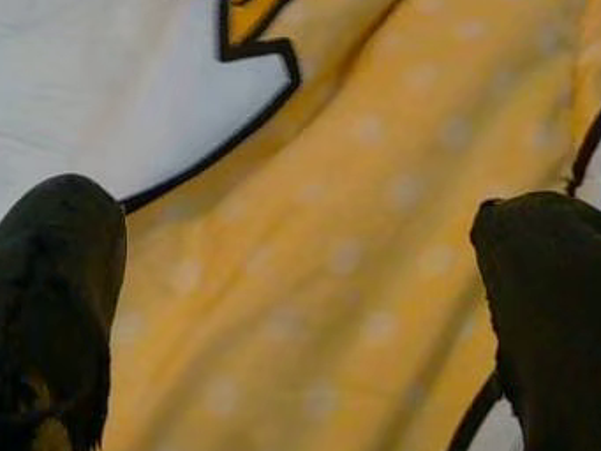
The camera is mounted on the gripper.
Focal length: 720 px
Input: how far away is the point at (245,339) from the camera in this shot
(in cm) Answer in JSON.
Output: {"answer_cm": 21.8}
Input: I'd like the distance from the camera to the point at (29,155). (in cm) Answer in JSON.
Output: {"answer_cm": 29.3}
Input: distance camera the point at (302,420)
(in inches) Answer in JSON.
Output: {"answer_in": 8.3}
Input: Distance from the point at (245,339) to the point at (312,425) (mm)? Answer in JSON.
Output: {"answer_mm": 31}
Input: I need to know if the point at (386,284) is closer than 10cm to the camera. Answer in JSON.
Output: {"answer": false}
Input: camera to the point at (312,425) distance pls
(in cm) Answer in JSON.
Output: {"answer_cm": 21.1}
